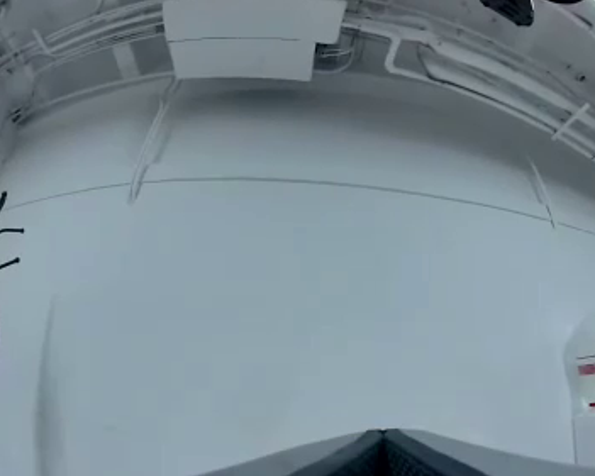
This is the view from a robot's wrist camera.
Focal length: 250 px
### what is distance of the spot at <568, 405> to the camera
about 0.635 metres

### Which one is less deep in the scene, the spot at <583, 170> or the spot at <383, 383>?
the spot at <383, 383>

### Please report the distance between the lens and the spot at <424, 222>.
about 1.215 metres

### How far does the spot at <482, 319> lie from the point of view of this shot?
about 0.928 metres

### does the spot at <429, 246> exceed 1.9 metres in distance from the camera
no

### What distance separates the spot at <583, 170> from the spot at <383, 383>?
about 3.149 metres

### the depth at the spot at <328, 192>?
about 1.307 metres

